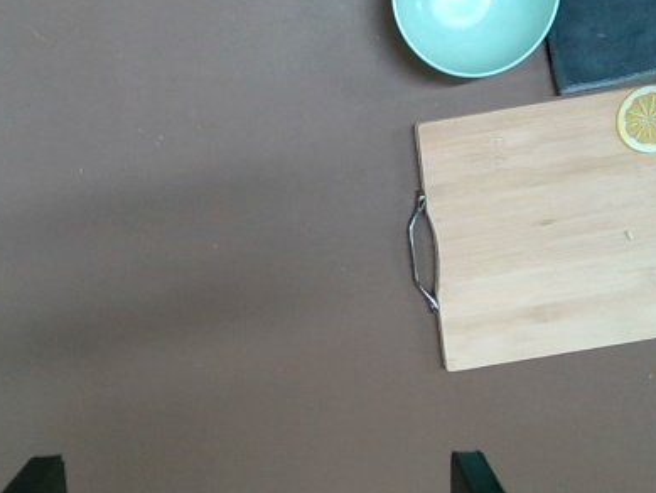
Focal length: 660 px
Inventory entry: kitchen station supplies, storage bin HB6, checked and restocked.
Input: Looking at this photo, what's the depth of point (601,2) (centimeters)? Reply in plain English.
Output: Looks like 56 cm.
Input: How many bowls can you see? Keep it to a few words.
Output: One bowl
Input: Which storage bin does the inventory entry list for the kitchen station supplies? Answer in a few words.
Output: Bin HB6
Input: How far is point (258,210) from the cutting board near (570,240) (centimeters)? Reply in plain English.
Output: Just about 28 cm.
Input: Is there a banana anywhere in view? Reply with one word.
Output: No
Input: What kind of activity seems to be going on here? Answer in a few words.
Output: Food preparation
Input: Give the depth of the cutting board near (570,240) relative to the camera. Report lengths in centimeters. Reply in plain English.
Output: I'd say 60 cm.
